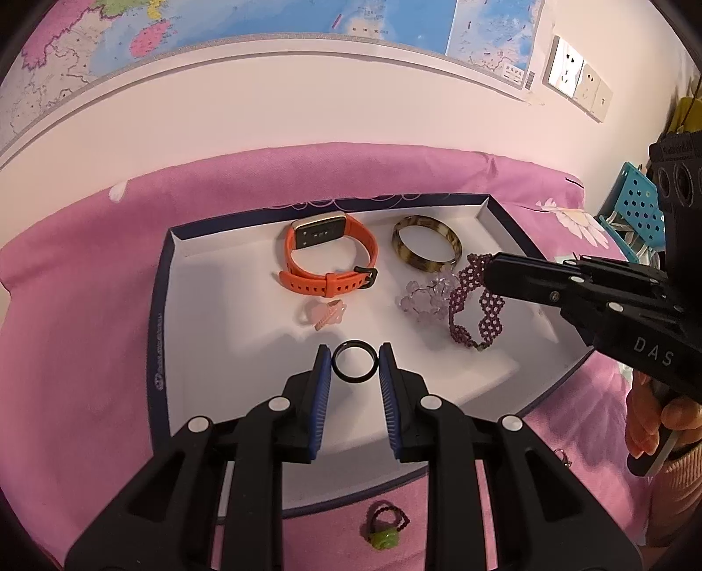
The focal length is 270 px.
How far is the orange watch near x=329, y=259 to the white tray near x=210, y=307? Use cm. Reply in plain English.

The 3D distance between the orange watch near x=329, y=259 and the white tray near x=210, y=307 comes to 9.2 cm.

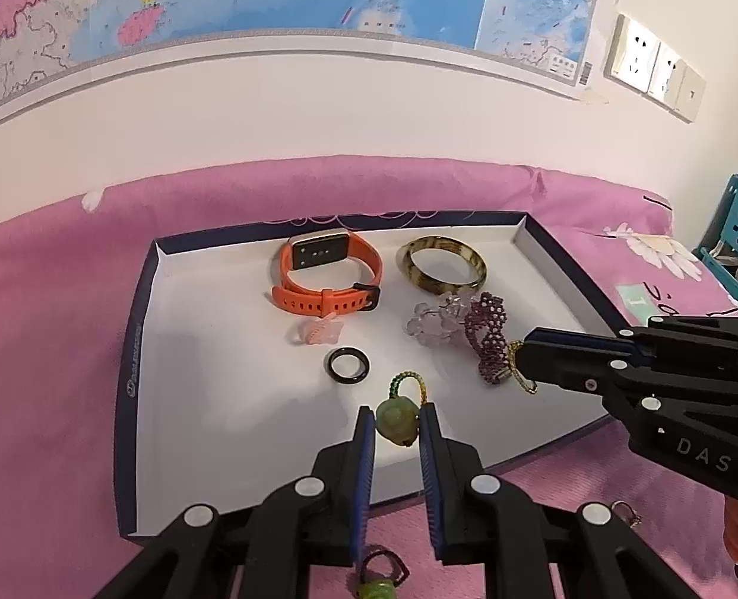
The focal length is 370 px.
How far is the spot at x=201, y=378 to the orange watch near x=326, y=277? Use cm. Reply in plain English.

The 3D distance between the spot at x=201, y=378 and the orange watch near x=326, y=277 comes to 10.6 cm.

